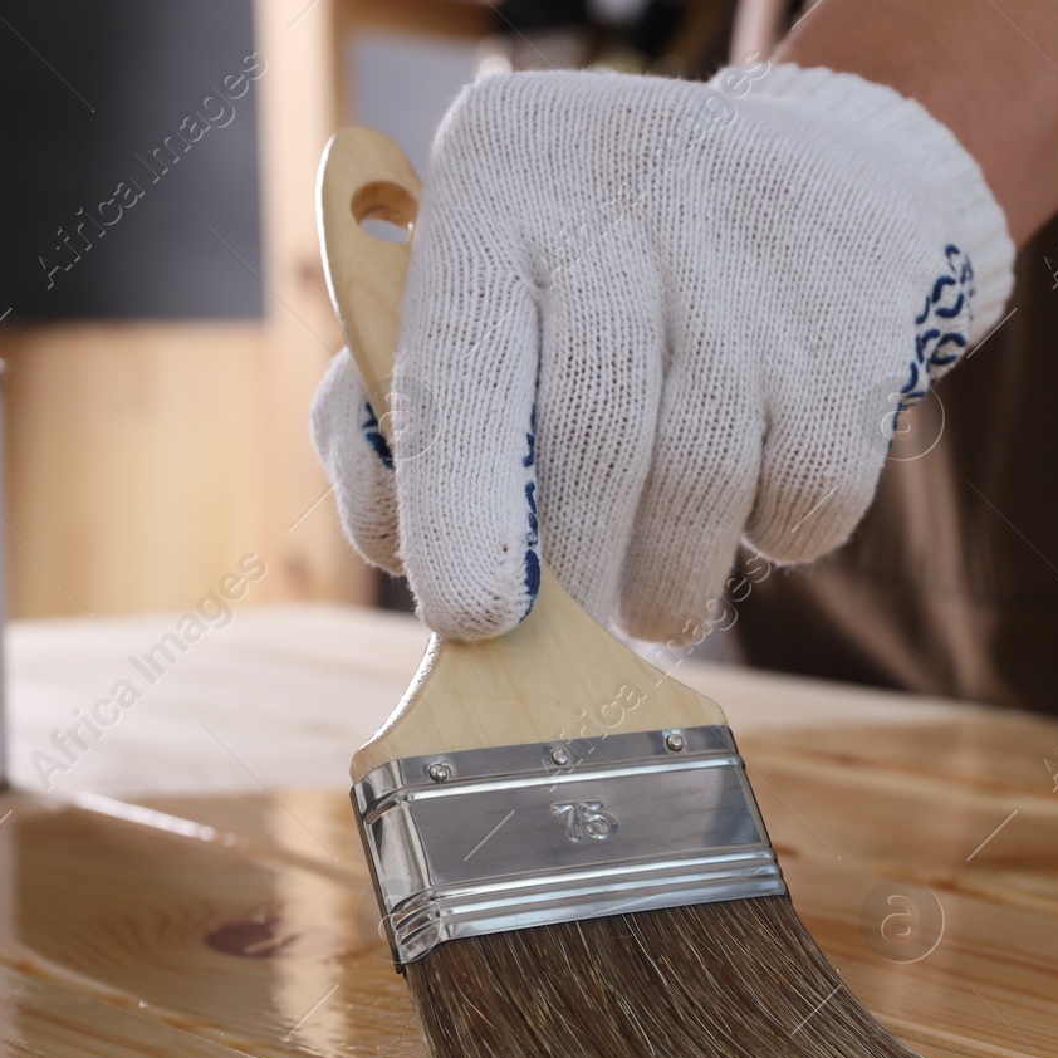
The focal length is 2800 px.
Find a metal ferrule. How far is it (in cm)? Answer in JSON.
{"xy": [561, 834], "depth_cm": 50.5}
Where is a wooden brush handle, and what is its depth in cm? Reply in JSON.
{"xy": [559, 633], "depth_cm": 53.4}
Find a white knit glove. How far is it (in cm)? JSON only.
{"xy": [657, 338], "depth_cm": 56.1}
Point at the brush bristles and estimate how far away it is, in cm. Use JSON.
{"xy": [660, 1034], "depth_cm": 48.3}
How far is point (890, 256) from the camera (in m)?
0.58
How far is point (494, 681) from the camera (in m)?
0.52
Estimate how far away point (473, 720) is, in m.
0.51
